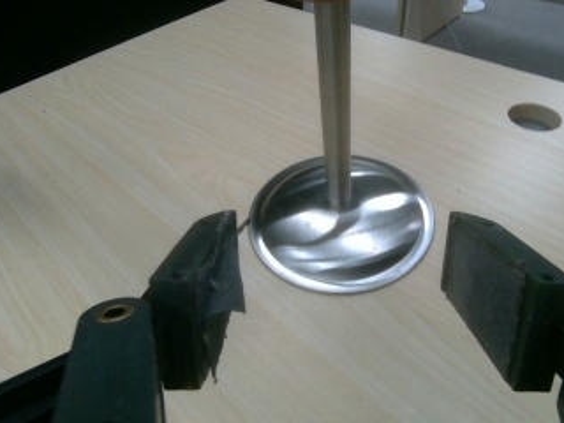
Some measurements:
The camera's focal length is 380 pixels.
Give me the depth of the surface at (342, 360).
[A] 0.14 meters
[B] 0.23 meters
B
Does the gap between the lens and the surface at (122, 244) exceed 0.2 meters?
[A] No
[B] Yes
B
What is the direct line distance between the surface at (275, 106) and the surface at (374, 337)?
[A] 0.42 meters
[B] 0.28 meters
B
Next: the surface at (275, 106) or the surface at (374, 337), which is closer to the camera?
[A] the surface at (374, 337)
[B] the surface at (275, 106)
A
